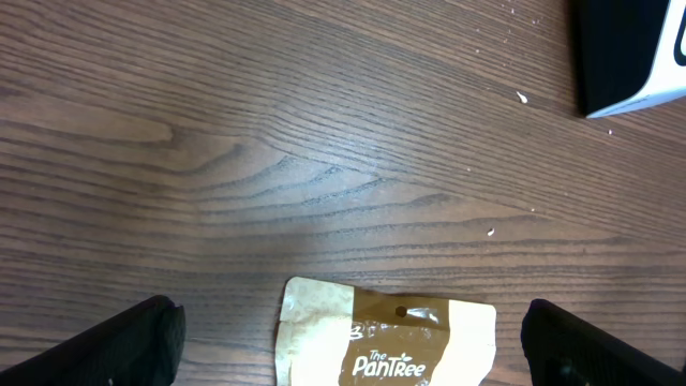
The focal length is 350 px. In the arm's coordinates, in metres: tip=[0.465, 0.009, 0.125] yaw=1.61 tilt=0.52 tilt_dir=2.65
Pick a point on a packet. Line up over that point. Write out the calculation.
Packet: pixel (360, 337)
Going straight down, the gripper lands at: (285, 244)
Gap right in the image: about 0.045 m
Gap up in the image: about -0.057 m
Image right, in the arm's axes = (cos(yaw), sin(yaw)) = (cos(1.61), sin(1.61)) = (-0.039, 0.999)
Image up, in the arm's axes = (-sin(yaw), cos(yaw)) = (-0.999, -0.039)
Move = gap right * image right + gap up * image up = 0.045 * (-0.039, 0.999) + (-0.057) * (-0.999, -0.039) = (0.055, 0.047) m
New position = tip + move = (0.465, 0.009) + (0.055, 0.047) = (0.520, 0.056) m
Length of the move = sqrt(0.055^2 + 0.047^2) = 0.072 m
Lined up before the move (within 0.02 m)? 0.072 >= 0.02, so no
